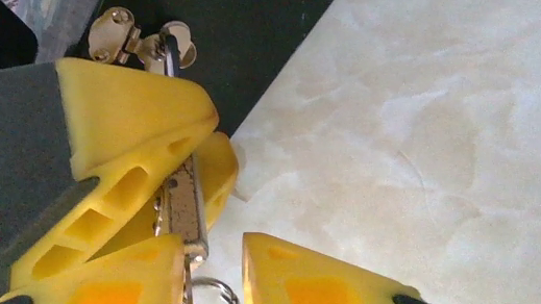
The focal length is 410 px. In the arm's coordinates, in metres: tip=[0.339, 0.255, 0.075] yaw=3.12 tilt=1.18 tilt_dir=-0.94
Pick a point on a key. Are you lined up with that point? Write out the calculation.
Key: at (187, 210)
Going straight down, the gripper lands at: (382, 253)
Gap right in the image ~ -0.007 m
Gap up in the image ~ 0.010 m
Image right, in the arm's axes = (cos(yaw), sin(yaw)) = (cos(3.12), sin(3.12)) = (-1.000, 0.022)
Image up, in the arm's axes = (-sin(yaw), cos(yaw)) = (-0.022, -1.000)
Move = gap right * image right + gap up * image up = -0.007 * (-1.000, 0.022) + 0.010 * (-0.022, -1.000) = (0.007, -0.010) m
Target = tip + move = (0.339, 0.255) + (0.007, -0.010) = (0.346, 0.245) m
Length of the move = sqrt(0.007**2 + (-0.010)**2) = 0.012 m
Lined up (within 0.02 m)? 0.012 < 0.02, so yes
